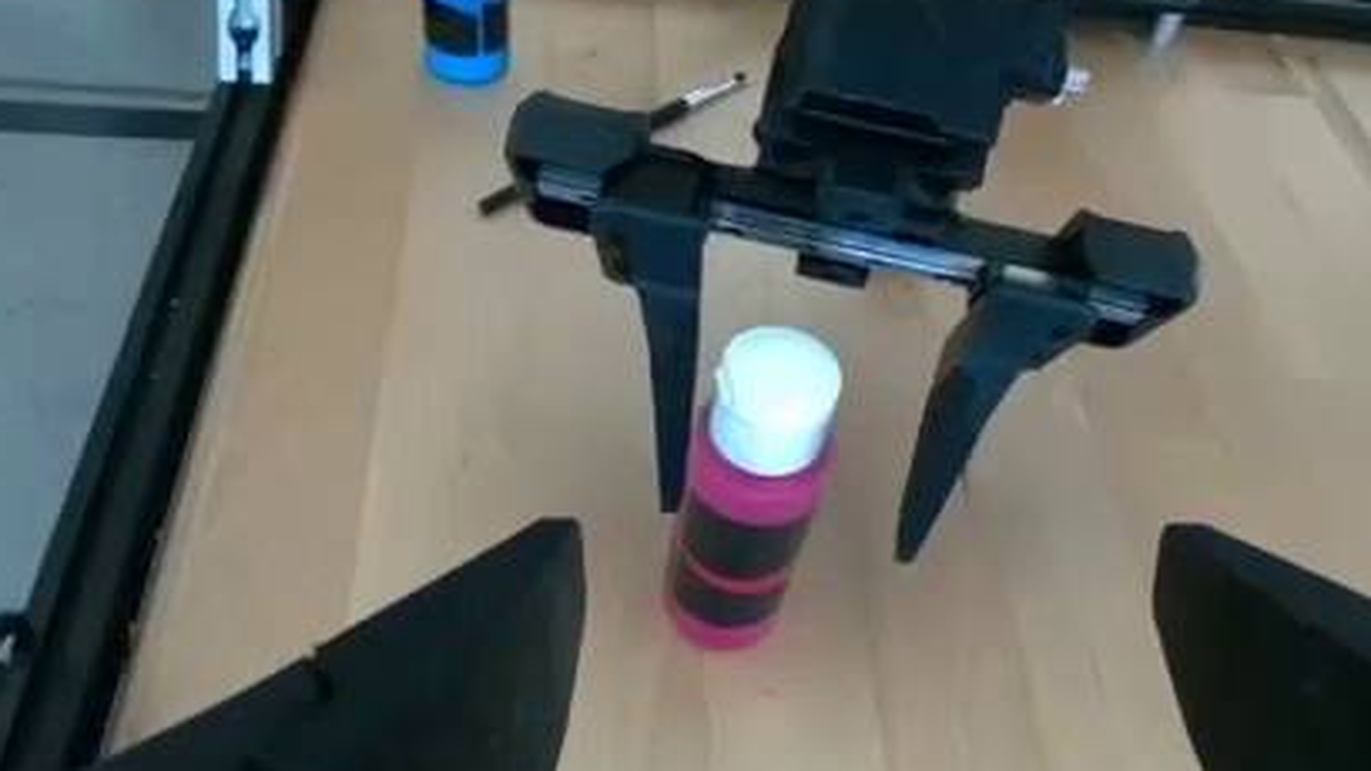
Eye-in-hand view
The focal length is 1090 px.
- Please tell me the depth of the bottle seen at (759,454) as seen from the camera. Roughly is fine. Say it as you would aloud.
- Twenty-four centimetres.
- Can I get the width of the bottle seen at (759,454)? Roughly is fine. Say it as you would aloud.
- Three centimetres.
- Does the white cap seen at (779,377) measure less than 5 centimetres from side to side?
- Yes.
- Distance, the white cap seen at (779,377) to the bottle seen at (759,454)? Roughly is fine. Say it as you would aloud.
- Two centimetres.
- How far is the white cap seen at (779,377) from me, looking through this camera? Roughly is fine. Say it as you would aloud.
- Twenty-four centimetres.
